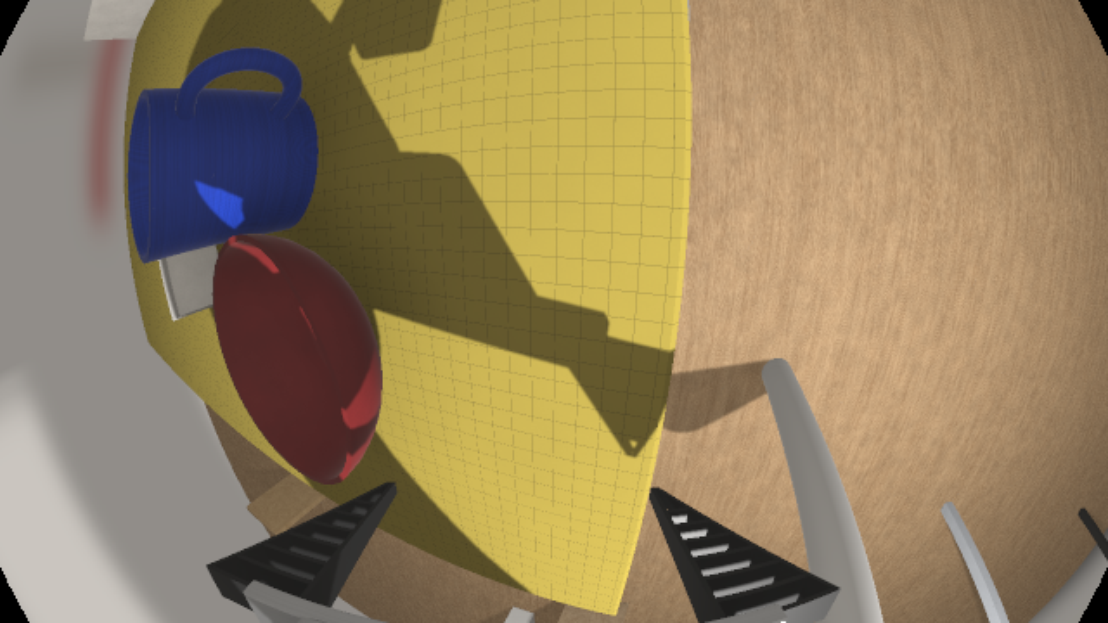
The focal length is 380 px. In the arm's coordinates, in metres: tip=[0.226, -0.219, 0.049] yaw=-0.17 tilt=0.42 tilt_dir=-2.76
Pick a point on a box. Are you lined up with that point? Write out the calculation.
Box: at (189, 281)
Where the gripper would land: (551, 446)
Gap right in the picture ≈ -0.302 m
Gap up in the picture ≈ 0.065 m
Picture right, in the arm's axes = (cos(yaw), sin(yaw)) = (cos(-0.17), sin(-0.17)) = (0.986, -0.169)
Picture up, in the arm's axes = (-sin(yaw), cos(yaw)) = (0.169, 0.986)
Move = gap right × picture right + gap up × picture up = -0.302 × (0.986, -0.169) + 0.065 × (0.169, 0.986) = (-0.287, 0.115) m
New position = tip + move = (0.226, -0.219) + (-0.287, 0.115) = (-0.061, -0.104) m
Distance to move = √((-0.287)² + 0.115²) = 0.309 m
Lined up (within 0.02 m)? 0.309 ≥ 0.02, so no
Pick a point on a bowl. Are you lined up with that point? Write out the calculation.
Bowl: at (291, 355)
Where the gripper would land: (551, 446)
Gap right in the picture ≈ -0.169 m
Gap up in the picture ≈ 0.019 m
Picture right, in the arm's axes = (cos(yaw), sin(yaw)) = (cos(-0.17), sin(-0.17)) = (0.986, -0.169)
Picture up, in the arm's axes = (-sin(yaw), cos(yaw)) = (0.169, 0.986)
Move = gap right × picture right + gap up × picture up = -0.169 × (0.986, -0.169) + 0.019 × (0.169, 0.986) = (-0.163, 0.047) m
New position = tip + move = (0.226, -0.219) + (-0.163, 0.047) = (0.063, -0.172) m
Distance to move = √((-0.163)² + 0.047²) = 0.170 m
Lined up (within 0.02 m)? 0.170 ≥ 0.02, so no
